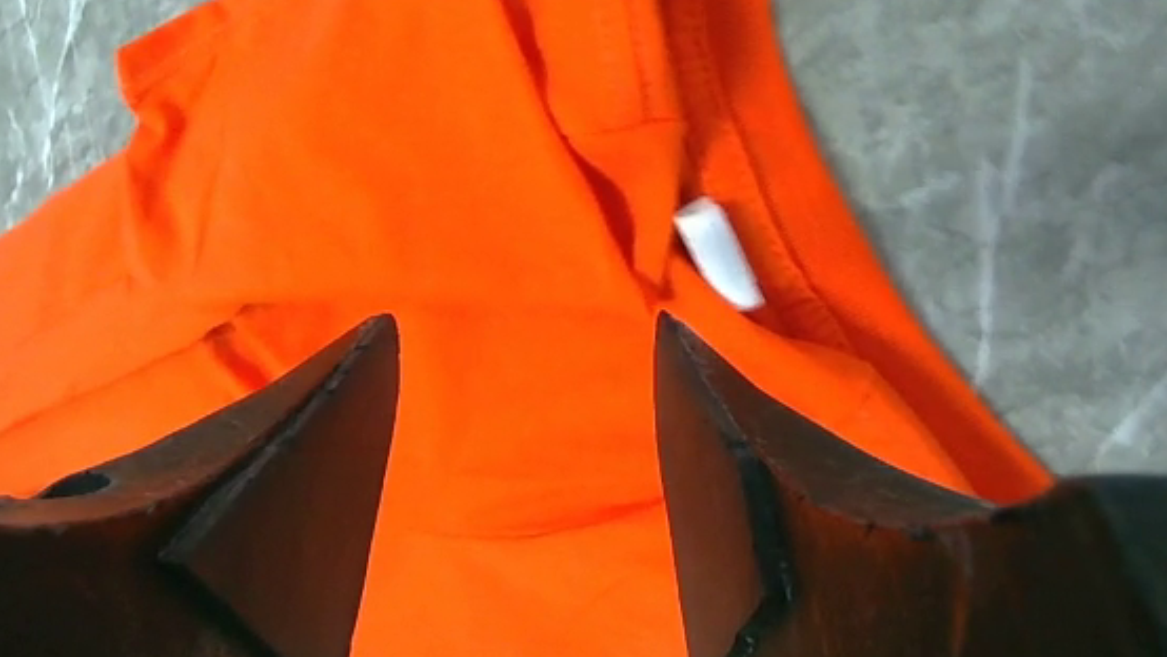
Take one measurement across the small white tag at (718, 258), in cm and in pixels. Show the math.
True size ≈ 2.8 cm
Endpoints: (693, 203), (742, 310)
Apparent size = √((742 − 693)² + (310 − 203)²) = 118 px
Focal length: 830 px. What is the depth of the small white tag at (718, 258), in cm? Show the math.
Distance = focal length × true size ÷ apparent size = 830 × 2.8 ÷ 118 = 19.7 cm
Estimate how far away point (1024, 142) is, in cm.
17.7
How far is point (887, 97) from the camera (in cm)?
18.7
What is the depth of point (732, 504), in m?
0.081
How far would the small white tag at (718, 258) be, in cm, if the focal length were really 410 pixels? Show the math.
Distance = focal length × true size ÷ apparent size = 410 × 2.8 ÷ 118 = 9.7 cm
